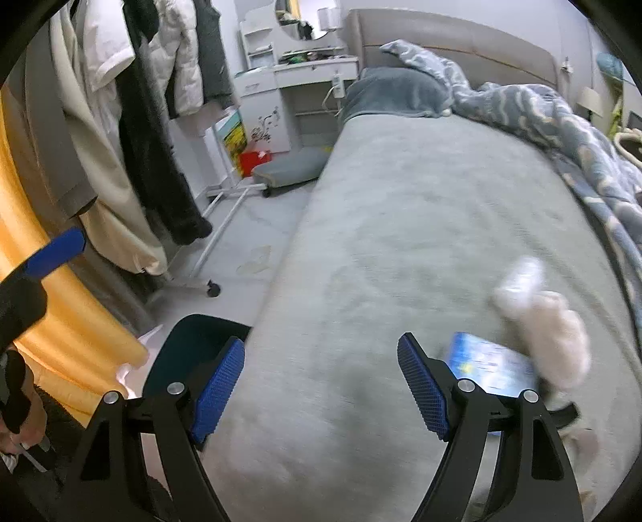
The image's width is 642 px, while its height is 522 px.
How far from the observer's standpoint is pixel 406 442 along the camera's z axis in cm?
11.8

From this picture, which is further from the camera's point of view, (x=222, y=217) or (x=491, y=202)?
(x=222, y=217)

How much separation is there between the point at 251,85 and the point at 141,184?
1.162 meters

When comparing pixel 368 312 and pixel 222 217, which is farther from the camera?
pixel 222 217

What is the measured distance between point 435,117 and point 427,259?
27.63 inches

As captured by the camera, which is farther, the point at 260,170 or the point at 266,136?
the point at 266,136

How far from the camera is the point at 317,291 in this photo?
222mm

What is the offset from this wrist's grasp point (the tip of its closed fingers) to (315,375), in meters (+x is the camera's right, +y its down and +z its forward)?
(-0.004, 0.037, 0.034)

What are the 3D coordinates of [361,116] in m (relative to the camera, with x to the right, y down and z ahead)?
(0.134, -0.510, 0.691)

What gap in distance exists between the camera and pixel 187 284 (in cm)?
80.9

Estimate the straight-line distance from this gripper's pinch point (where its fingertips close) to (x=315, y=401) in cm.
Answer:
5.5

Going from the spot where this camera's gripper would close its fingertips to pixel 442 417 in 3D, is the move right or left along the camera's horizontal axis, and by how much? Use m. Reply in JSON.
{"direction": "right", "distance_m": 0.038}

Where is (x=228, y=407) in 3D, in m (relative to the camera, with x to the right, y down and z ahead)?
(-0.072, 0.107, 0.162)

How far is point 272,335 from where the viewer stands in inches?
7.98

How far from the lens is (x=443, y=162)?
1.218ft

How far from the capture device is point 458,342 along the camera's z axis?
14.2 cm

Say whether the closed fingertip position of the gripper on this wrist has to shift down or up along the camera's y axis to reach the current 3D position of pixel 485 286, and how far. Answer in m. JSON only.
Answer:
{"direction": "up", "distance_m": 0.022}

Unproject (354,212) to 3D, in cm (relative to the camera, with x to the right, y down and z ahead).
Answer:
(4.2, -7.2, 29.7)

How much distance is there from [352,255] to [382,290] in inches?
2.12

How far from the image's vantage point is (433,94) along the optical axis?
0.649 meters

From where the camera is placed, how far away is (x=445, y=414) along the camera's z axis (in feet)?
0.203

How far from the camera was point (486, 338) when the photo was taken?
156 millimetres

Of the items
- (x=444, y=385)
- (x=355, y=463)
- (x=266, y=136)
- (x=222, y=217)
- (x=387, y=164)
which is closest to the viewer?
(x=444, y=385)

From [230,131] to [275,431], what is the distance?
1573 millimetres

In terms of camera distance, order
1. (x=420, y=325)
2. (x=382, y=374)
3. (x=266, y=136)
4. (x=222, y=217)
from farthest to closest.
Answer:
1. (x=266, y=136)
2. (x=222, y=217)
3. (x=420, y=325)
4. (x=382, y=374)

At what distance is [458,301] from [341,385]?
0.118 meters

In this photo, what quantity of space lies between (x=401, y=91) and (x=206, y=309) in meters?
1.044
